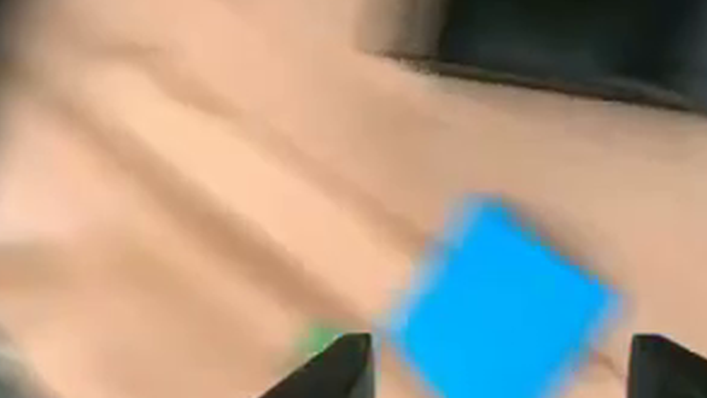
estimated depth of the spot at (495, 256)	32 centimetres
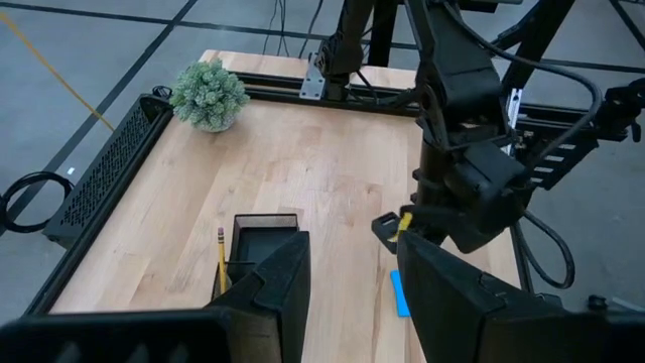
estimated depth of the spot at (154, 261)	54 centimetres
